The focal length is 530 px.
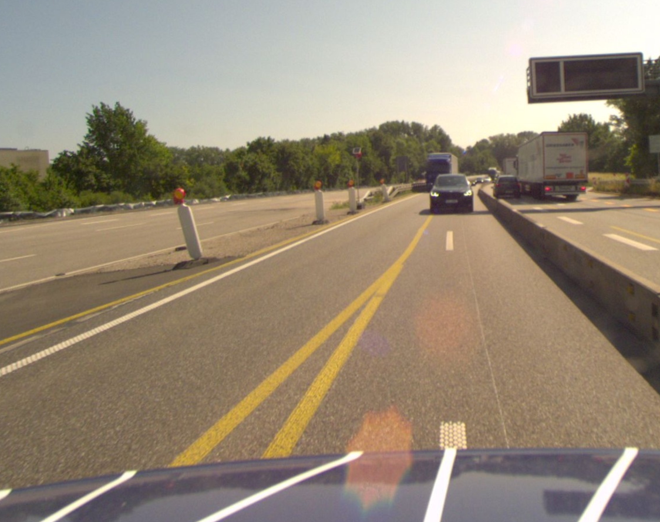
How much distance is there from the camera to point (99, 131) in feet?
250

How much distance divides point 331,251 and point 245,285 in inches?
144

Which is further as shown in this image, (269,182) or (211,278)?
(269,182)

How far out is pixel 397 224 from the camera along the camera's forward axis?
1864 cm

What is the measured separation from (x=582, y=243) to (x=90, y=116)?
77.3 metres

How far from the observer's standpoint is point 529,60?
915 inches

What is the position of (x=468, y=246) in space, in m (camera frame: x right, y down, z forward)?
(3.32, -0.31, 12.23)

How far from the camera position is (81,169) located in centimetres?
7160

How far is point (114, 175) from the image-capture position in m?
74.4

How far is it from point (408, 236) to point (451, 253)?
12.5ft

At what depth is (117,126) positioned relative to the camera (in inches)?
2979

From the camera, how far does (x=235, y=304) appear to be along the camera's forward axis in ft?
26.3

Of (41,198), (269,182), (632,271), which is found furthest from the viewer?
(269,182)

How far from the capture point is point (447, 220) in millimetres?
19198

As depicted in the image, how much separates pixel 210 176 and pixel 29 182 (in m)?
25.9

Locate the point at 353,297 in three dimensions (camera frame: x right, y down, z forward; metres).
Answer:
(0.42, 0.50, 7.88)

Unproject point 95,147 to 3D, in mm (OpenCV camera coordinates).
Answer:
(-29072, -15172, 76826)

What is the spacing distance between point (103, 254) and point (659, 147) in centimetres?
2723

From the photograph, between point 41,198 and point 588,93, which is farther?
point 41,198

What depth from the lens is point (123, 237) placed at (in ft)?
77.3

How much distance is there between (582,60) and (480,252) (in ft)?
57.3

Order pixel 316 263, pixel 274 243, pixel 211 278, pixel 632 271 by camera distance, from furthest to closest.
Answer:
pixel 274 243 → pixel 316 263 → pixel 211 278 → pixel 632 271

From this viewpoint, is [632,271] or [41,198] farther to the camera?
[41,198]
